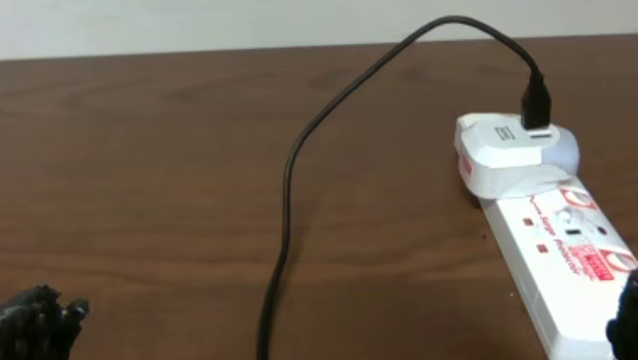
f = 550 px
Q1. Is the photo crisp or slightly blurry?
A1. Slightly blurry

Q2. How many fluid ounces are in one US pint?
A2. 16 fluid ounces

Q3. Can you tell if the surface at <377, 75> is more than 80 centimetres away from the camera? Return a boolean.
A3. false

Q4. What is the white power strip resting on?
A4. A brown wood-grain surface

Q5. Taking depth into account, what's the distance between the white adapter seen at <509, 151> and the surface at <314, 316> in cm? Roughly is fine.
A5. The white adapter seen at <509, 151> and the surface at <314, 316> are 15 centimetres apart.

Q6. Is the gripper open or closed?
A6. The gripper is open, with its dark fingertips far apart at the two sides.

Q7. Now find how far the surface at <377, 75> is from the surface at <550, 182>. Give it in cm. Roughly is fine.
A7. The distance separating the surface at <550, 182> and the surface at <377, 75> is roughly 25 centimetres.

